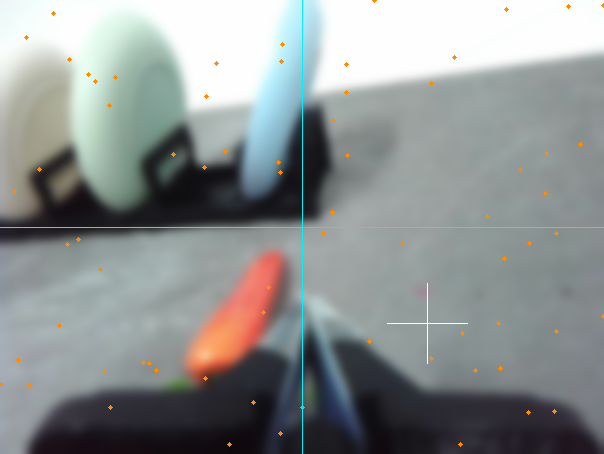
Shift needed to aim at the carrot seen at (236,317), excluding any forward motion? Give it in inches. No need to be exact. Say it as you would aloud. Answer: two inches to the left and three inches down
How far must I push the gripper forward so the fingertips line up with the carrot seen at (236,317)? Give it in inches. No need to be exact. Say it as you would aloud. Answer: five inches
